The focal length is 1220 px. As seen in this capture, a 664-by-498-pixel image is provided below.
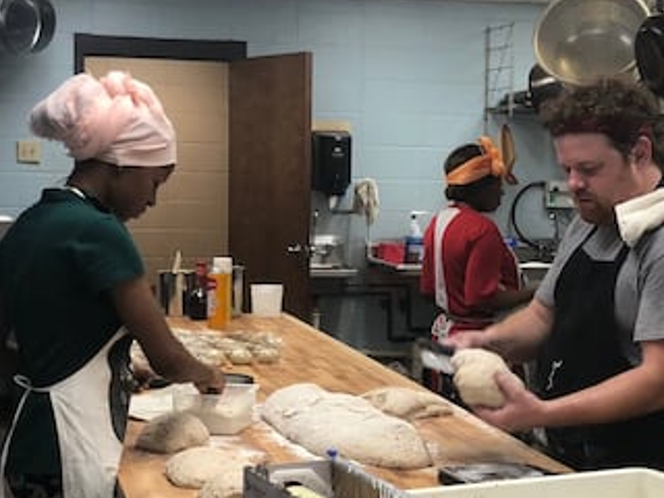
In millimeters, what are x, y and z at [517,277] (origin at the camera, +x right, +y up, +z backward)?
(780, -117, -5108)

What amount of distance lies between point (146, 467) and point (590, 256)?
0.97 meters

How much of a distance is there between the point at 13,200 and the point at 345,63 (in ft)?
7.47

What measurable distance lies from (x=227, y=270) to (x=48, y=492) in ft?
7.71

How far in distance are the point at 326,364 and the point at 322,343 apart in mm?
446

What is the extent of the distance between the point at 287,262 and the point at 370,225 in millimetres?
993

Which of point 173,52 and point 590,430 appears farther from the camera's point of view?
point 173,52

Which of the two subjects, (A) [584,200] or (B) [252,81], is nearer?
(A) [584,200]

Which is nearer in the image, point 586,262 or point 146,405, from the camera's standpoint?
point 586,262

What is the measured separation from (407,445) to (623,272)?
523mm

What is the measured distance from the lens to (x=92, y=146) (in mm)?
2306

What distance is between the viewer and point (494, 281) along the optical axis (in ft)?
16.0

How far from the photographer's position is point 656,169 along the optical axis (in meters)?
2.36

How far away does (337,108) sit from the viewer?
805cm

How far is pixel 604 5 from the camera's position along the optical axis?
4622 mm

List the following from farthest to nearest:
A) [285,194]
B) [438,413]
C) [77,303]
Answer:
[285,194] → [438,413] → [77,303]

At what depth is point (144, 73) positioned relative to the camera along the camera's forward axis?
26.2 ft

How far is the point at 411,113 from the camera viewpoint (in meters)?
8.15

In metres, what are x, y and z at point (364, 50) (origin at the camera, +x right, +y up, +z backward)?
(0.21, 1.30, -8.06)

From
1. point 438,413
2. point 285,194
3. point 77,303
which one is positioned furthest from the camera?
point 285,194

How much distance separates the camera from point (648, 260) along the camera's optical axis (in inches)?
86.9

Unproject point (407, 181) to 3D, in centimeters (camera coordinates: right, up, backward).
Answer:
(51, 45, -818)

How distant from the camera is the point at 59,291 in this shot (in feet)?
7.32
